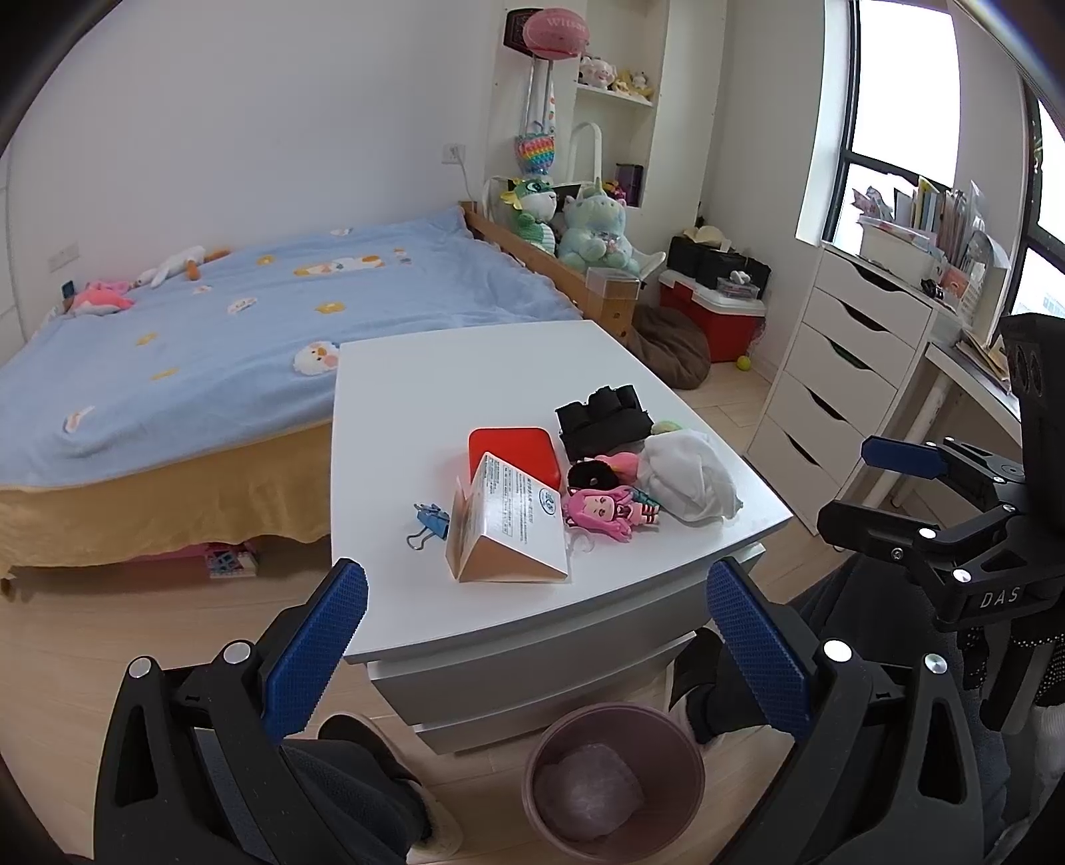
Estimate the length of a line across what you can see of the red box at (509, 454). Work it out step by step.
Physical size ≈ 6.5 cm
Endpoints: (468, 449), (557, 460)
Size in pixels = √((557 - 468)² + (460 - 449)²) = 90 px
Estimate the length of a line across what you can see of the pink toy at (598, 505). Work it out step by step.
Physical size ≈ 6.1 cm
Endpoints: (568, 495), (653, 523)
Size in pixels = √((653 - 568)² + (523 - 495)²) = 89 px
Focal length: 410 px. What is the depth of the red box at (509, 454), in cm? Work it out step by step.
Depth = focal length · physical size / size in pixels = 410 · 6.5 / 90 = 29.6 cm
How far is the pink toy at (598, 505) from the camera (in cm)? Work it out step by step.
Depth = focal length · physical size / size in pixels = 410 · 6.1 / 89 = 28.1 cm
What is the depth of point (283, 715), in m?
0.056
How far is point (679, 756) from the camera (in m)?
0.381
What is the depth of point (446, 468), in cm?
30.6
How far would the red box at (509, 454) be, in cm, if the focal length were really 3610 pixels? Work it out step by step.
Depth = focal length · physical size / size in pixels = 3610 · 6.5 / 90 = 260.7 cm
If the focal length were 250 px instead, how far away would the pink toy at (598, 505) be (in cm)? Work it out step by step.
Depth = focal length · physical size / size in pixels = 250 · 6.1 / 89 = 17.1 cm
